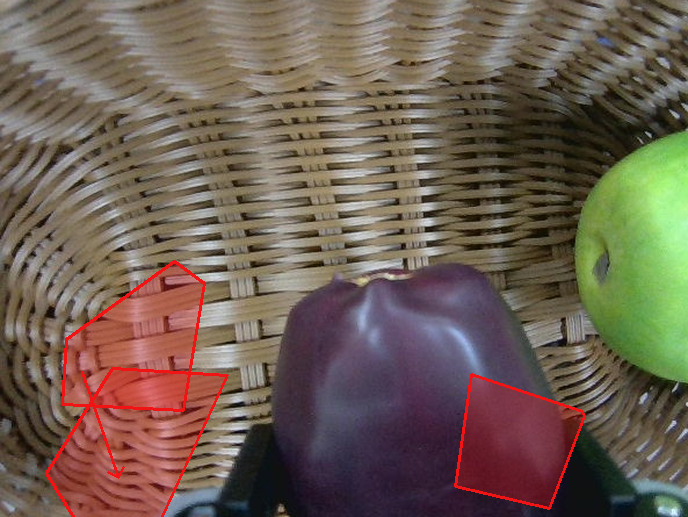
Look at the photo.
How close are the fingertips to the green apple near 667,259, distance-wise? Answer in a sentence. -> I'd put it at 3.6 inches.
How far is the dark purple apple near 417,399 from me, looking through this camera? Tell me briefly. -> Roughly 5.4 inches from the viewpoint.
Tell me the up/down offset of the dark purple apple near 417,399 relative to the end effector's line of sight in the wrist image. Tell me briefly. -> 0.9 inches up in the tool frame.
